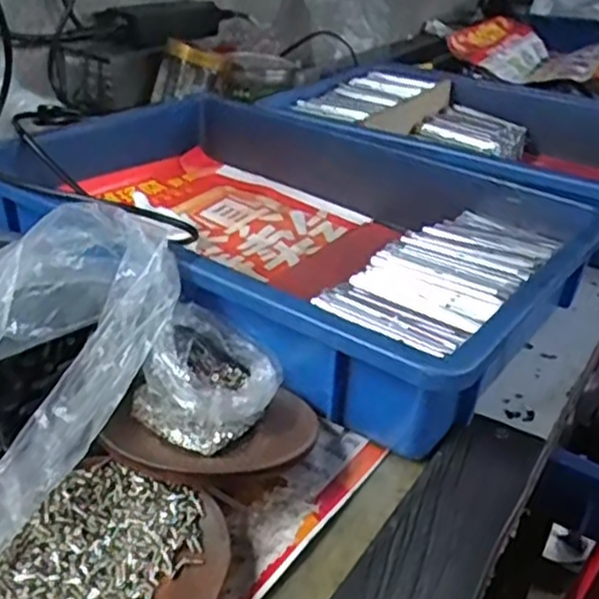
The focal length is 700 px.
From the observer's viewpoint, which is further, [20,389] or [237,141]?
[237,141]

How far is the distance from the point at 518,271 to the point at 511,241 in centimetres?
6.3

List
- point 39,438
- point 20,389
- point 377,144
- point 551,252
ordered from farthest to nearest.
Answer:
point 377,144 → point 551,252 → point 20,389 → point 39,438

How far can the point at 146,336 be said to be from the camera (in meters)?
0.38

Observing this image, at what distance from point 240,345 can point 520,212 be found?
283 mm

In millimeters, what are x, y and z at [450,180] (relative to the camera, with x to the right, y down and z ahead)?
(127, -101, 596)

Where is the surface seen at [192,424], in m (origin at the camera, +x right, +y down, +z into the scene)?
(-0.056, 0.065, 0.369)

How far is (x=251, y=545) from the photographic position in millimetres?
331

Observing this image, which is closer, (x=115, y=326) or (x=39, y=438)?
(x=39, y=438)

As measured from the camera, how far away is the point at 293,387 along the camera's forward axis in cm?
41.3

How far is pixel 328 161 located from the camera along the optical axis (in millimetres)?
663

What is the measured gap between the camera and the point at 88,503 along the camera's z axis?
0.33 metres

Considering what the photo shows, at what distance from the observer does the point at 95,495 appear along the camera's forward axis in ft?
1.09

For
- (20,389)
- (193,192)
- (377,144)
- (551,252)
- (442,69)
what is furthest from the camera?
(442,69)

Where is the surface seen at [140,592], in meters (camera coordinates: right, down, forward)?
(-0.066, 0.122, 0.293)

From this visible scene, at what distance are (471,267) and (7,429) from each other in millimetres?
298

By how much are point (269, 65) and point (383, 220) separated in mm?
276

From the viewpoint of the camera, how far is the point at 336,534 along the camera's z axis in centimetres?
34.2

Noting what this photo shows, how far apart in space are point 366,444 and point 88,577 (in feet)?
0.54

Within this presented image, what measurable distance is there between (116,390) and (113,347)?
3.3 centimetres

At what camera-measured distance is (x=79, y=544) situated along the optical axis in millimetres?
306

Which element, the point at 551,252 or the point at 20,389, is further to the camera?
the point at 551,252

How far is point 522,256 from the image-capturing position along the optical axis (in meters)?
0.49
